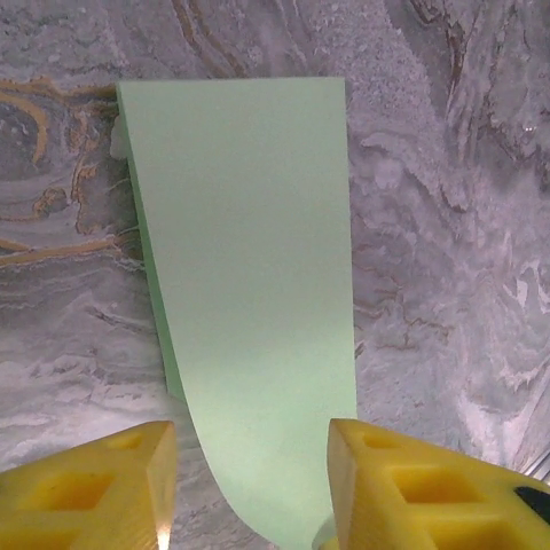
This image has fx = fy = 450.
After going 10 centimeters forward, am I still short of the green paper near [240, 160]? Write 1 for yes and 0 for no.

0

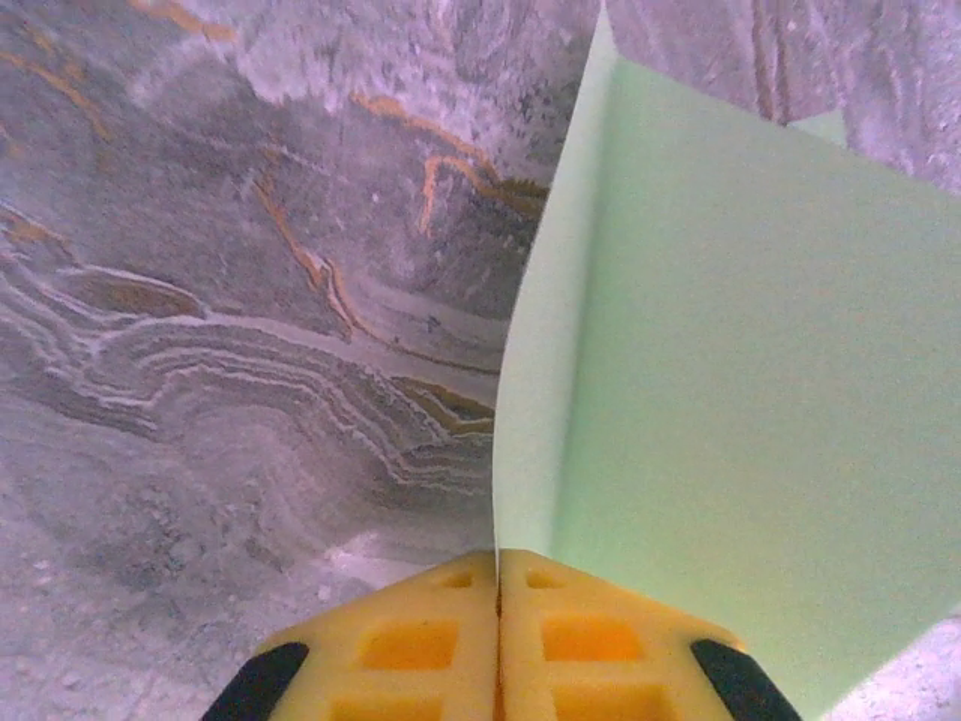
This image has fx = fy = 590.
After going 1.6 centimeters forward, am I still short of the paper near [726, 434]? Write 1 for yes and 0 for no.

1

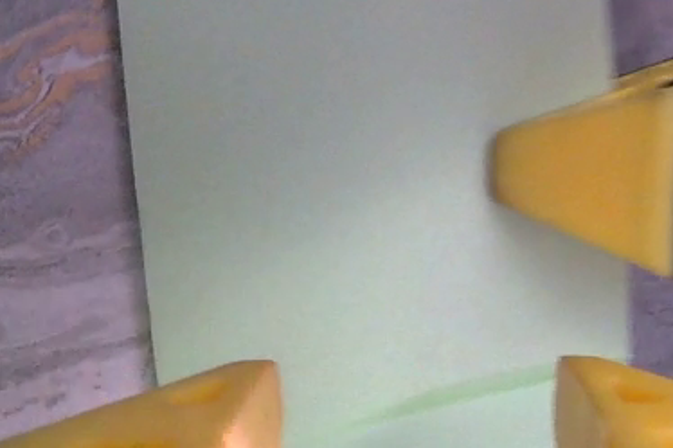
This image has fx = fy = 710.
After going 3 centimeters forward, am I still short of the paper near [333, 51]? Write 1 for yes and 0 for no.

1

